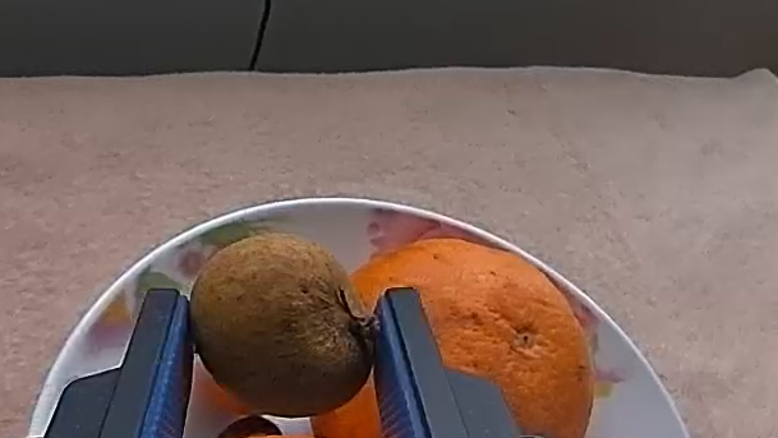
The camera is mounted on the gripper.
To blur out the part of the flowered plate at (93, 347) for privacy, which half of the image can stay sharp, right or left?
right

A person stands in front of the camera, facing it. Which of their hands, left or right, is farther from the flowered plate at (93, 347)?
left

